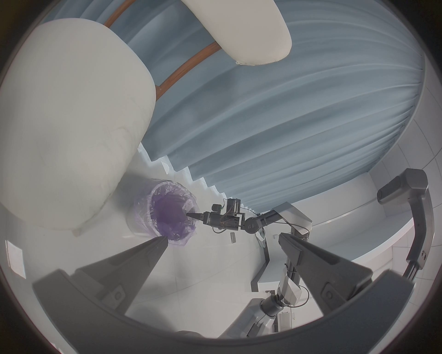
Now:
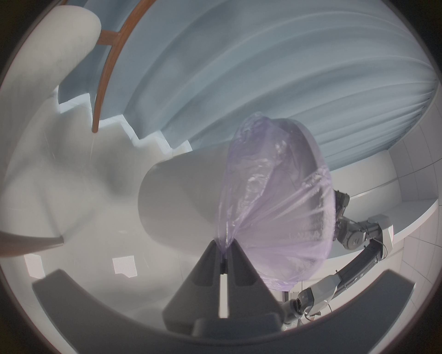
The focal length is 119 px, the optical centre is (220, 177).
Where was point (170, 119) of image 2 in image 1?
[177, 148]
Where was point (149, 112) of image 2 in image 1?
[164, 142]
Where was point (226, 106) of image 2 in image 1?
[221, 145]
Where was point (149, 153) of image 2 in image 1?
[156, 173]
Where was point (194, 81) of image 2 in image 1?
[202, 128]
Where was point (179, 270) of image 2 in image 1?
[173, 275]
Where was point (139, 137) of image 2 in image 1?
[152, 160]
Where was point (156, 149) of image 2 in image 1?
[161, 171]
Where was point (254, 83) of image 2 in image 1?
[241, 130]
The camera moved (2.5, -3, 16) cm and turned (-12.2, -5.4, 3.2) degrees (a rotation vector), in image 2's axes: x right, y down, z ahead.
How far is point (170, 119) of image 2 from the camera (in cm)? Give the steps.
In image 1: (177, 148)
Lens distortion: too large to triangulate
Estimated depth ≈ 51.7 cm
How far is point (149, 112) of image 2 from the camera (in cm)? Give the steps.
In image 1: (164, 142)
Lens distortion: too large to triangulate
Estimated depth ≈ 37.1 cm
